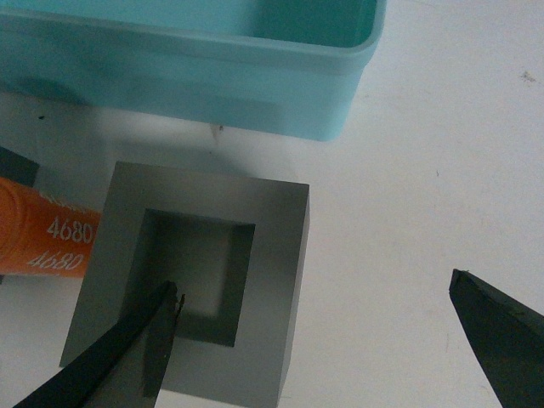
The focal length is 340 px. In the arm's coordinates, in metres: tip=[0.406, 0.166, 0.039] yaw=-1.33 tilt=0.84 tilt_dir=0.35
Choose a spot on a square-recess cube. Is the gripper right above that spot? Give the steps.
Square-recess cube: at (268, 272)
Where the gripper would land: (302, 293)
Gap right in the picture ≈ -0.014 m
Gap up in the picture ≈ 0.009 m
Picture right, in the arm's axes = (cos(yaw), sin(yaw)) = (cos(-1.33), sin(-1.33)) = (0.238, -0.971)
Picture up, in the arm's axes = (-sin(yaw), cos(yaw)) = (0.971, 0.238)
Move = gap right × picture right + gap up × picture up = -0.014 × (0.238, -0.971) + 0.009 × (0.971, 0.238) = (0.005, 0.016) m
Target = tip + move = (0.406, 0.166) + (0.005, 0.016) = (0.411, 0.182) m
Length of the move = √(0.005² + 0.016²) = 0.017 m
Lined up (within 0.02 m)? 0.017 < 0.02, so yes
